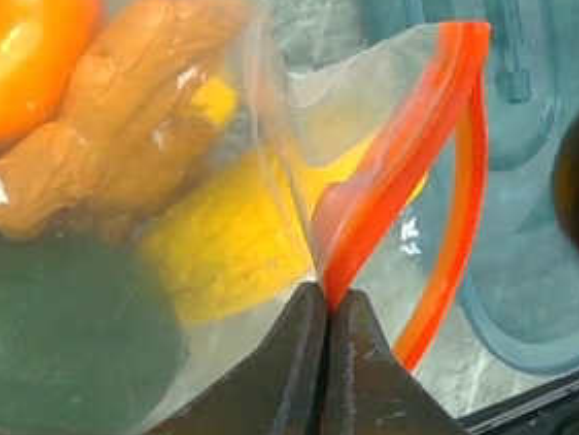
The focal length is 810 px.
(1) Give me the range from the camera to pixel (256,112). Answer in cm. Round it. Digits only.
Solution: 27
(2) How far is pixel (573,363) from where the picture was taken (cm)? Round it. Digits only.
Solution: 40
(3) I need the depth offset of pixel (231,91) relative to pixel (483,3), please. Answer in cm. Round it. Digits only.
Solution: -19
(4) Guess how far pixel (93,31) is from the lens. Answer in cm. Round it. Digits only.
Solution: 25
